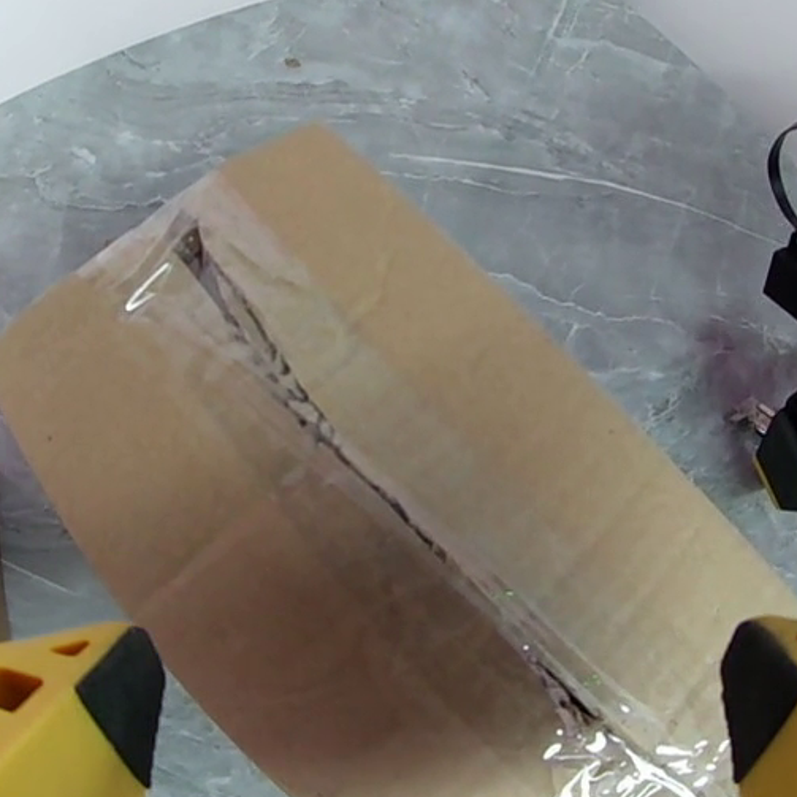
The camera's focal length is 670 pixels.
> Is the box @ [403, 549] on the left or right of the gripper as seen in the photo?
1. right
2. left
2.
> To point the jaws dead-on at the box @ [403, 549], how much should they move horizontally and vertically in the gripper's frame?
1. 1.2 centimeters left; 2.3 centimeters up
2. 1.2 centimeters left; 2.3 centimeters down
2.
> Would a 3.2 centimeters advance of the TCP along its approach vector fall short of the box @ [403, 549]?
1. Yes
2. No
1.
